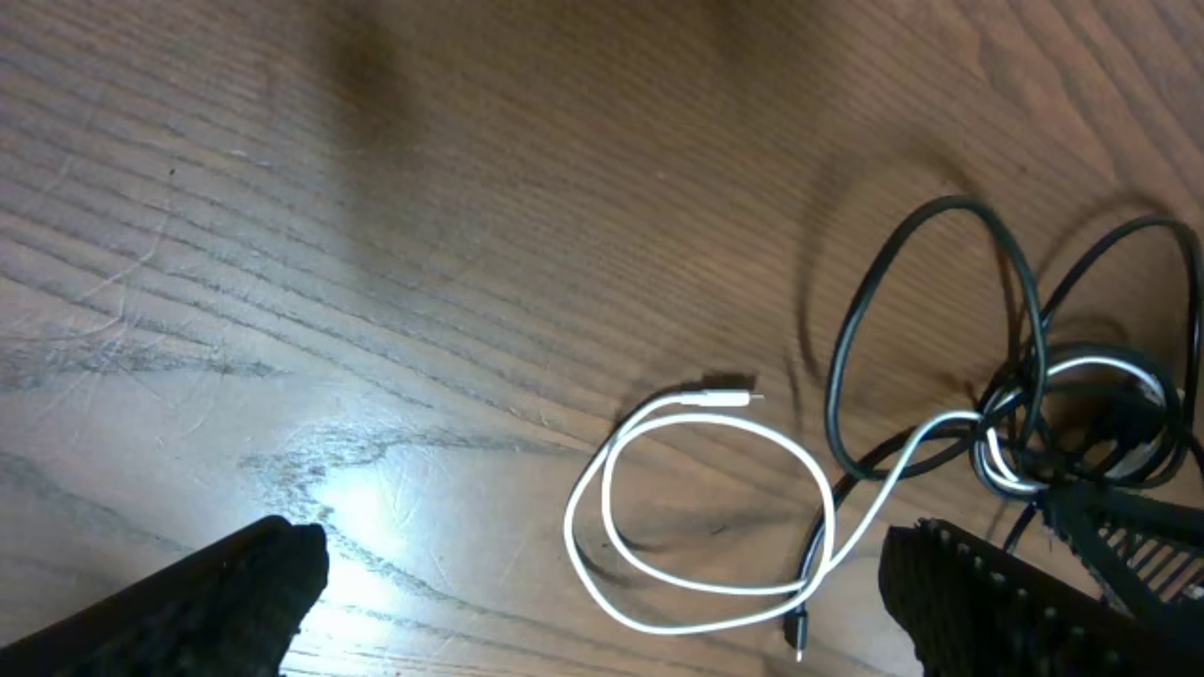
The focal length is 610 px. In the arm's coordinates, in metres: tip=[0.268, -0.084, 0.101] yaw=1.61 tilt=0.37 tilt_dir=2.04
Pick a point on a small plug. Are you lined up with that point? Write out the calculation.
Small plug: pixel (796, 619)
Spot straight below the gripper: (486, 343)
Gap right in the picture ≈ 0.136 m
Gap up in the picture ≈ -0.147 m
Picture right, in the arm's axes = (cos(yaw), sin(yaw)) = (cos(1.61), sin(1.61)) = (-0.039, 0.999)
Picture up, in the arm's axes = (-sin(yaw), cos(yaw)) = (-0.999, -0.039)
Move = gap right · picture right + gap up · picture up = 0.136 · (-0.039, 0.999) + (-0.147) · (-0.999, -0.039) = (0.142, 0.142) m
Target = tip + move = (0.268, -0.084) + (0.142, 0.142) = (0.410, 0.058) m
Length of the move = √(0.142² + 0.142²) = 0.201 m
Lined up (within 0.02 m)? 0.201 ≥ 0.02, so no
